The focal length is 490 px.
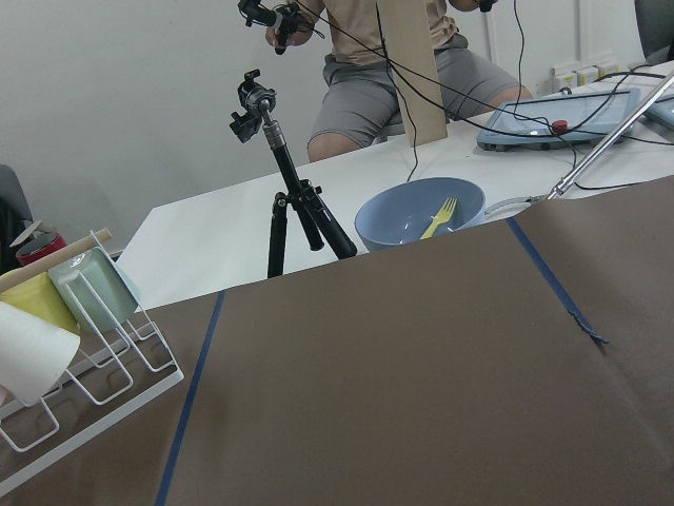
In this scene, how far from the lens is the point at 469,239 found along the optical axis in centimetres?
61.8

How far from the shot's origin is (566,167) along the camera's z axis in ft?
2.942

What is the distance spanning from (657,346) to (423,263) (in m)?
0.261

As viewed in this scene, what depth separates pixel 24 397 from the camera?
1.514 feet

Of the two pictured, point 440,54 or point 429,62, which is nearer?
point 429,62

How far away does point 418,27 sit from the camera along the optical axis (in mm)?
1060

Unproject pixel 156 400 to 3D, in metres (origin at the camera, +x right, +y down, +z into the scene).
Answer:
(-0.198, 0.157, 0.535)

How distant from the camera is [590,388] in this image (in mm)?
396

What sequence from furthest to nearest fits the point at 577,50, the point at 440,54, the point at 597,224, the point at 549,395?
the point at 577,50, the point at 440,54, the point at 597,224, the point at 549,395

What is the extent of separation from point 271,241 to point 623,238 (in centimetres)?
44.7

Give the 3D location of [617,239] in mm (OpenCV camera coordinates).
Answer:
(308, -17, 537)

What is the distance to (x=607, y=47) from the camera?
7.747 ft

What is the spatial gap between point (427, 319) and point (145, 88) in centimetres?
223.6

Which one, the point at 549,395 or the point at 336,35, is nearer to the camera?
the point at 549,395

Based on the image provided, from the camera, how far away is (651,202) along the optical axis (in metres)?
0.573

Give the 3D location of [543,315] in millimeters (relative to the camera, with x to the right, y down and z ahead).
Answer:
(201, 58, 476)

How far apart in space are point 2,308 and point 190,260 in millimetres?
562

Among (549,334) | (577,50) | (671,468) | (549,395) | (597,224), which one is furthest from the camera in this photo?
(577,50)

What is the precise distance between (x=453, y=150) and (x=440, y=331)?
0.701m

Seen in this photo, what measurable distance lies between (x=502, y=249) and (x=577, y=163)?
43.1 centimetres

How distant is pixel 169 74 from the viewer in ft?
7.526

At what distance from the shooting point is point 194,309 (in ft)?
2.182
